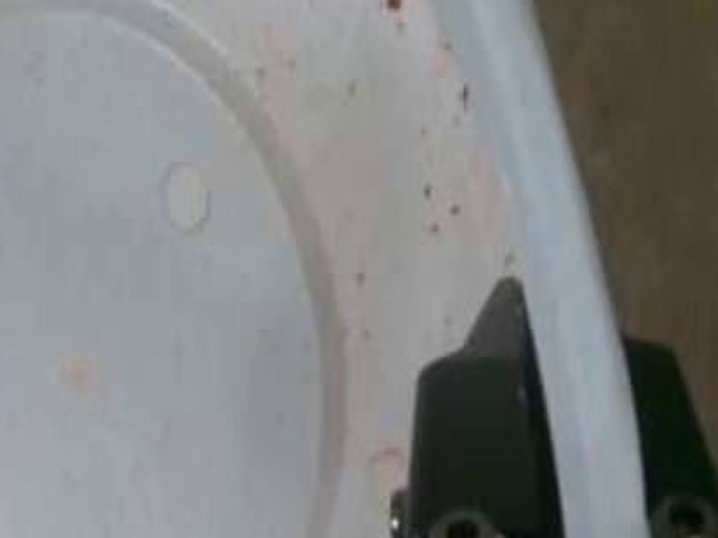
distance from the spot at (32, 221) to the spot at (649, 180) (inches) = 22
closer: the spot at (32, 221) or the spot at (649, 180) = spot at (32, 221)
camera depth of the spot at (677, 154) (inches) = 25
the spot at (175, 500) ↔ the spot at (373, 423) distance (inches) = 2
